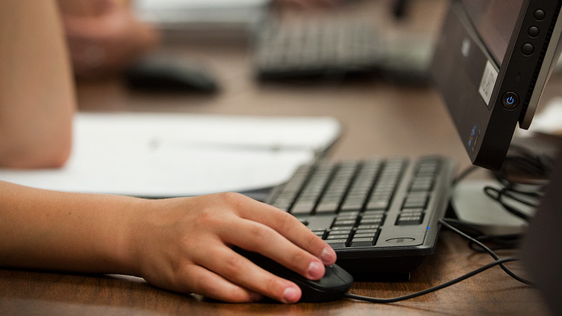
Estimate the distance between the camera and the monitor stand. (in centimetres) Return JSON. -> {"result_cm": 109.2}
